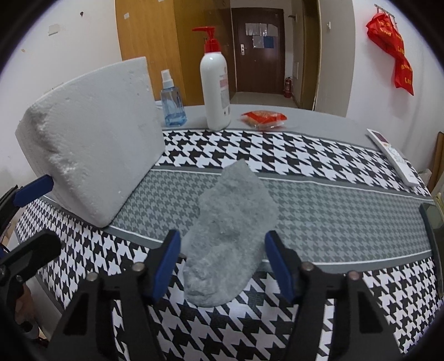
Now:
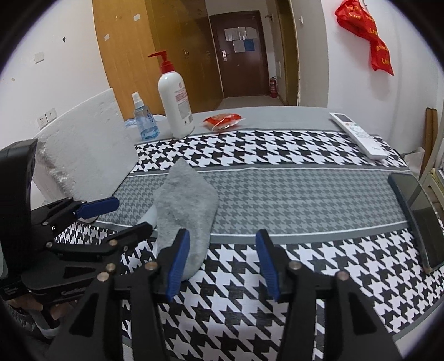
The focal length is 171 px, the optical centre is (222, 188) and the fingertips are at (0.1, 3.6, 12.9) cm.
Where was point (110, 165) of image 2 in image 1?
[135, 153]
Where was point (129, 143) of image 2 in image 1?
[158, 128]
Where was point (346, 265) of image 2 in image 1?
[380, 295]
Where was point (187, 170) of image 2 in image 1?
[250, 176]
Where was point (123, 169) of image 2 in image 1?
[149, 160]
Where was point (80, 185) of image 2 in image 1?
[94, 179]
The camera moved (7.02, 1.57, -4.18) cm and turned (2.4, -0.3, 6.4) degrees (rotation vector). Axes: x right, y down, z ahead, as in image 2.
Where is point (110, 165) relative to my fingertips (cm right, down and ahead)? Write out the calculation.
In image 1: (135, 153)
Lens distortion: too large to triangulate
Depth ≈ 23.9 cm
Right of the camera ≈ -18.7 cm
Down from the camera ≈ -3.9 cm
Offset = (right, down, depth) - fingertips = (-18.7, -3.9, 23.9) - (0.1, 3.6, 12.9) = (-18.8, -7.5, 11.0) cm
Between the fingers? no
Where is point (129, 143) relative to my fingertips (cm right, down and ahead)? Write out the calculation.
In image 1: (158, 128)
Lens distortion: too large to triangulate
Depth ≈ 28.1 cm
Right of the camera ≈ -17.6 cm
Down from the camera ≈ -8.6 cm
Offset = (right, down, depth) - fingertips = (-17.6, -8.6, 28.1) - (0.1, 3.6, 12.9) = (-17.7, -12.2, 15.2) cm
Between the fingers? no
